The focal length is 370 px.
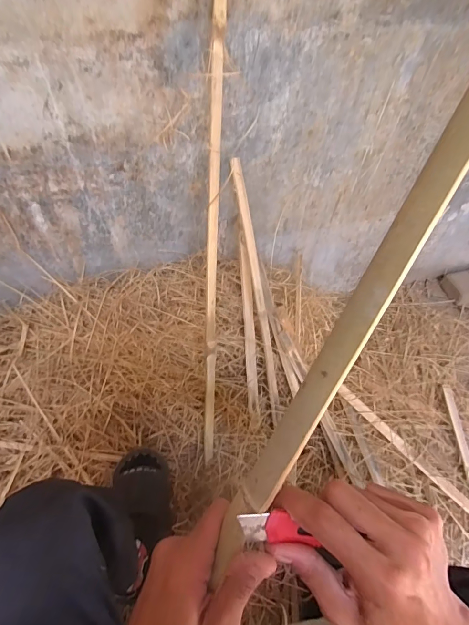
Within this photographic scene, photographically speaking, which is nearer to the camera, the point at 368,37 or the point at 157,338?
the point at 368,37

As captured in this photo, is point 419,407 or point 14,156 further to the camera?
point 419,407

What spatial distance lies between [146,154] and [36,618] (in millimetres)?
736

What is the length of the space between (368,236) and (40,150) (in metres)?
0.851

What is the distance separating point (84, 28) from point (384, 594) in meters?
0.767

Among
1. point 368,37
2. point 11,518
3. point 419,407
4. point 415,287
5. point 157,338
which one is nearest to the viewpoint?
point 11,518

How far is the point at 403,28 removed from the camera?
66.1cm

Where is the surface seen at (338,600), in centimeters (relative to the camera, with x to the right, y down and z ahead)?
(6.8, 19.0, 24.1)

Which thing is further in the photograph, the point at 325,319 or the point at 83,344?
the point at 325,319

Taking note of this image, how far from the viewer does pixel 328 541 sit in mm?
231

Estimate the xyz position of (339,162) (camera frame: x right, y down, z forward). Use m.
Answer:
(0.246, -0.352, 0.860)

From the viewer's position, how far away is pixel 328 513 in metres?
0.236

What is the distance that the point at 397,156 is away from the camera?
88.0 cm

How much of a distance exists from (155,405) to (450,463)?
75.5 centimetres

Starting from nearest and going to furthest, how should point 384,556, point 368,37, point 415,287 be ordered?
point 384,556, point 368,37, point 415,287

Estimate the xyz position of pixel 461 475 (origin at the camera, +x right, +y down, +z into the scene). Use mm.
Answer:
(564, 406, 917)

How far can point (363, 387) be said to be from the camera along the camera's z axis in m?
0.992

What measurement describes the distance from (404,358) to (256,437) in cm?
54.0

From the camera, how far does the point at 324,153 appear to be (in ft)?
2.736

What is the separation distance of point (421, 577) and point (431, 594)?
0.021 meters

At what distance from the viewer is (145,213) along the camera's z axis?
2.809 feet

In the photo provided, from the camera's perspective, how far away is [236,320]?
91.7cm

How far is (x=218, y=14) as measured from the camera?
564 millimetres
